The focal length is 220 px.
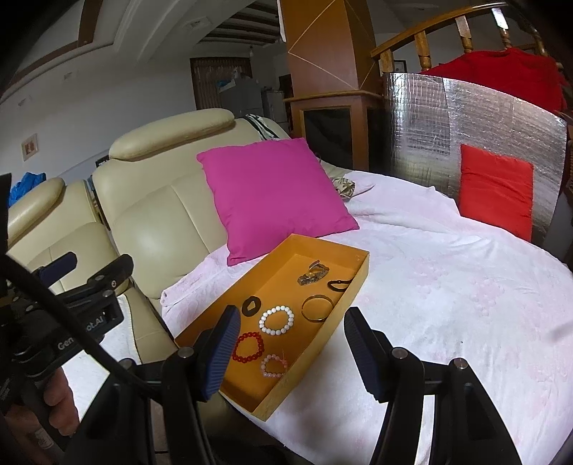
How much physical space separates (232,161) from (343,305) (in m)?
0.494

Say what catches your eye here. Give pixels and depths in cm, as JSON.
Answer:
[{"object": "orange tray", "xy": [315, 349], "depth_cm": 31.4}]

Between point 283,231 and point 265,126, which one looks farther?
point 265,126

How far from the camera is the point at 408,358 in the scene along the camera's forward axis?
75 mm

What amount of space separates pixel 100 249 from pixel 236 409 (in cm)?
64.5

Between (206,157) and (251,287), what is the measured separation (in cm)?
43.3

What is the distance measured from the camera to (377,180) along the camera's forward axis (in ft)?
2.472

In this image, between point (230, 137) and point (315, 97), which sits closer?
point (230, 137)

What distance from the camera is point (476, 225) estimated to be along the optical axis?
0.555 m

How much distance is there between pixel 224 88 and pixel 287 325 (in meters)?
4.834

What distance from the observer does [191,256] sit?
575 millimetres

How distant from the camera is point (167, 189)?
23.03 inches

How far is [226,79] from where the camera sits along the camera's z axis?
3.358 m

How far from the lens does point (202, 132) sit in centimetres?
70.0

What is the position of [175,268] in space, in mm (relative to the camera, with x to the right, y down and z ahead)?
(-318, 47, 553)

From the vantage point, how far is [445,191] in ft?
2.968

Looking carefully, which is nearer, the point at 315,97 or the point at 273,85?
the point at 315,97

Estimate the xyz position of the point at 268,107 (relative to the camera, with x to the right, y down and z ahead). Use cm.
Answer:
(-47.9, -313.3, 401.5)
